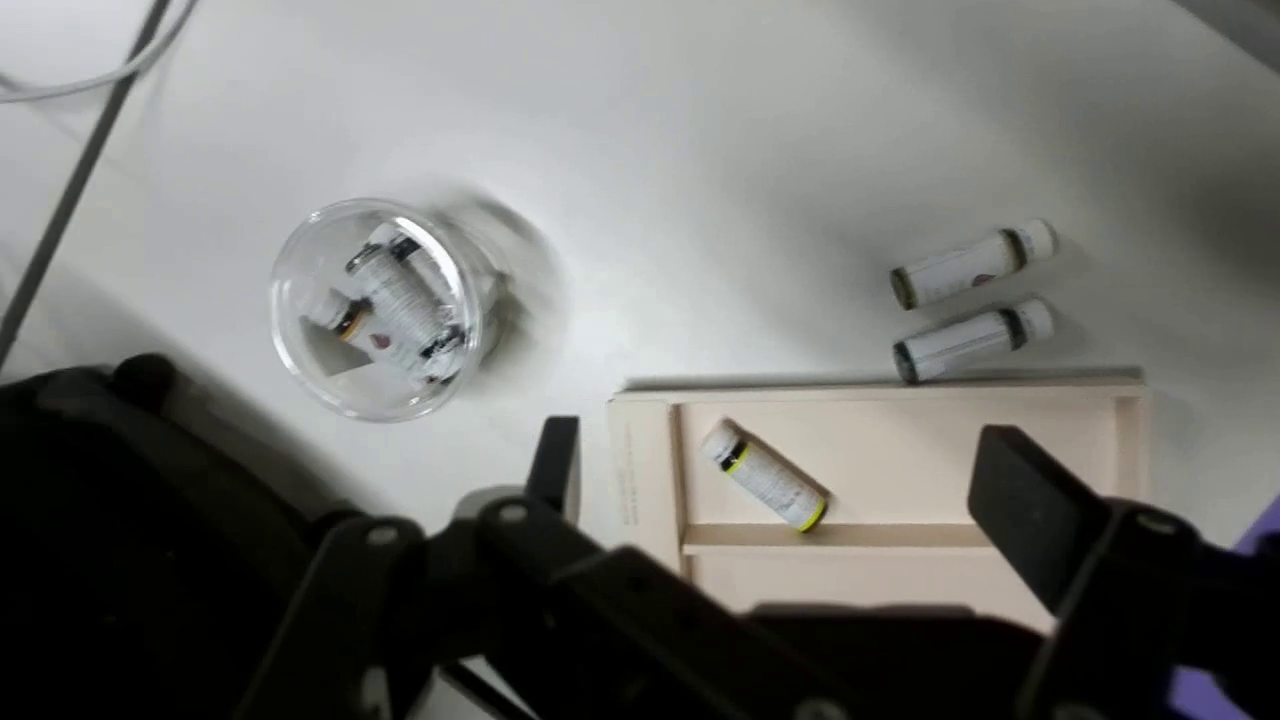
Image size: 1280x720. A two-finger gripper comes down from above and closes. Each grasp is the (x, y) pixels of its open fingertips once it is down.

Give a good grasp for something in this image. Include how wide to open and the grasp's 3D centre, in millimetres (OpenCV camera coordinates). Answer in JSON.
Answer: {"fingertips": [[960, 227], [984, 294]], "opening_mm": 39, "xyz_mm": [178, -55, 398]}

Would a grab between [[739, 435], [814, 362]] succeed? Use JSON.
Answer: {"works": false, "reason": "finger_hits_object"}

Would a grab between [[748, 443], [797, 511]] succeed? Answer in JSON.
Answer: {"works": false, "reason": "too_narrow"}

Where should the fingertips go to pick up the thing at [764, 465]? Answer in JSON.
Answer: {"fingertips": [[741, 497], [787, 442]]}

